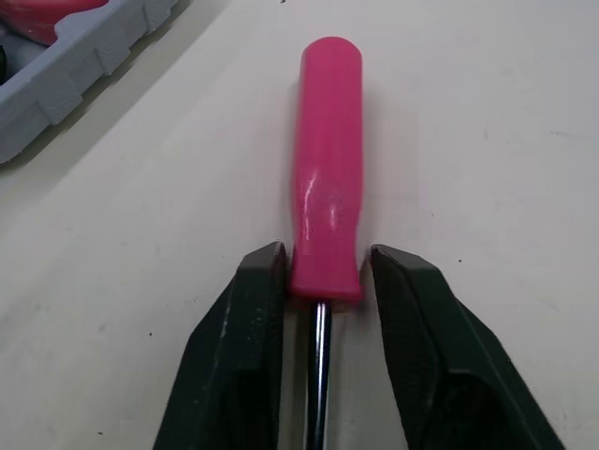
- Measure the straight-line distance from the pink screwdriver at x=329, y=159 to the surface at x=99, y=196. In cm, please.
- Roughly 7.0 centimetres
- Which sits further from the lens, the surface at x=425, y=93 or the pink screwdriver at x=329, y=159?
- The surface at x=425, y=93
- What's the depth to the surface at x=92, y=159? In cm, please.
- Roughly 11.4 centimetres
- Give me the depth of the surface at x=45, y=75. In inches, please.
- Roughly 4.1 inches
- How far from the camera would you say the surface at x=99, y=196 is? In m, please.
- Roughly 0.109 metres
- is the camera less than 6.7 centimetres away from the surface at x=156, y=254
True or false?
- False
